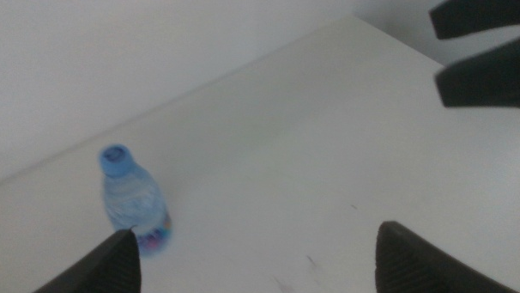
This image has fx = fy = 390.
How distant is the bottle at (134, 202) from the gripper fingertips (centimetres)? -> 32.7
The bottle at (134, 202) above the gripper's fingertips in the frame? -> yes
